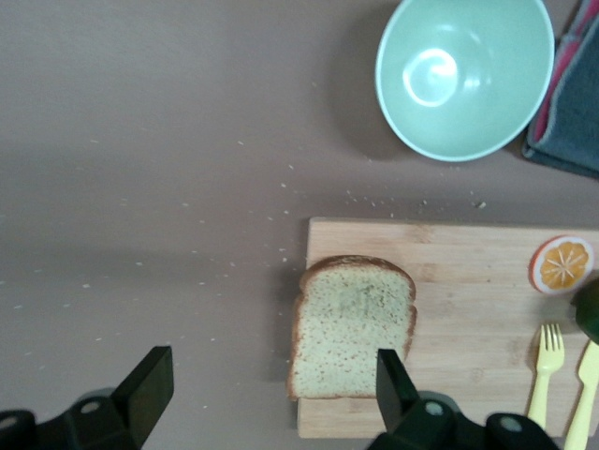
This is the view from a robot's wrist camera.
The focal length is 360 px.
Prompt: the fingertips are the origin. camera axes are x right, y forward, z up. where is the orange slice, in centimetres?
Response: [24.7, 16.1, 2.7]

